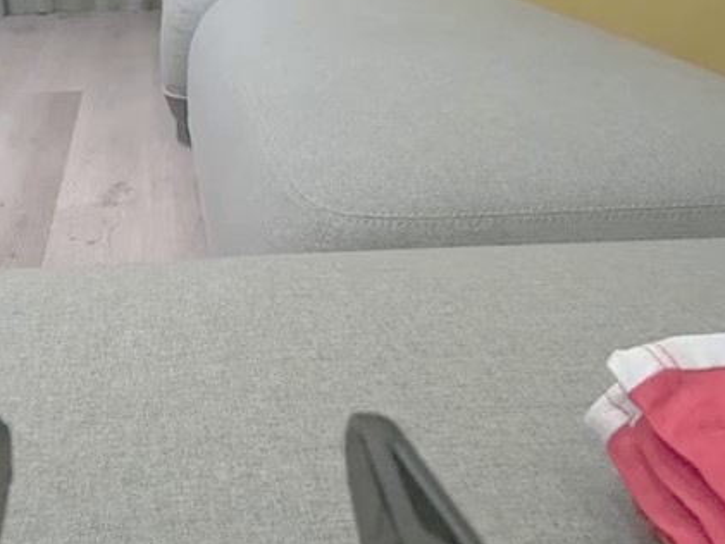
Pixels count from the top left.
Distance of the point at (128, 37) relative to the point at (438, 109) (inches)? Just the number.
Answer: 98.2
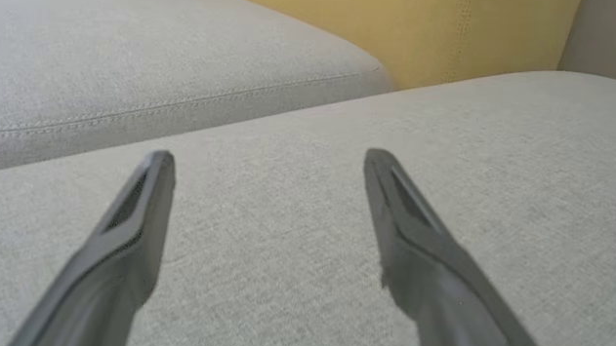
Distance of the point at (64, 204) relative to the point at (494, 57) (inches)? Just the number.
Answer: 23.9
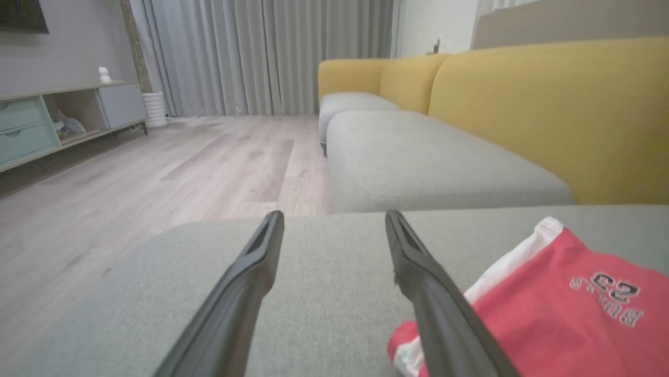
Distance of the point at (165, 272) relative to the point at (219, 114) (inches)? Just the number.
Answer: 145.0
